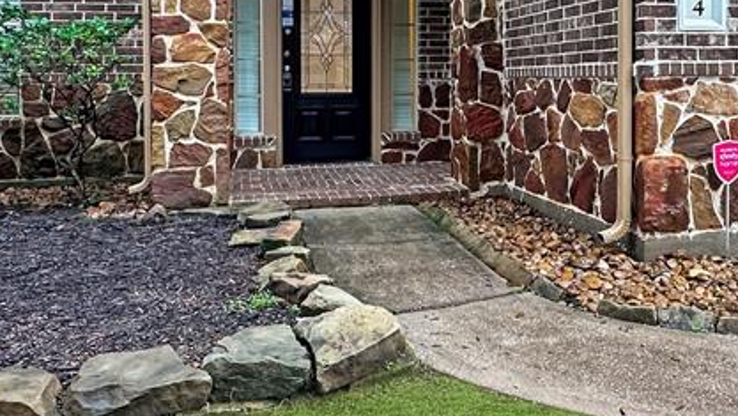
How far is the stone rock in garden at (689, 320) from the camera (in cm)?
403.5
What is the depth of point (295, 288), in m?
4.137
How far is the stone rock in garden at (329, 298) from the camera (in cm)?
387.3
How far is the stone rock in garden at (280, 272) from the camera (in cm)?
450.8
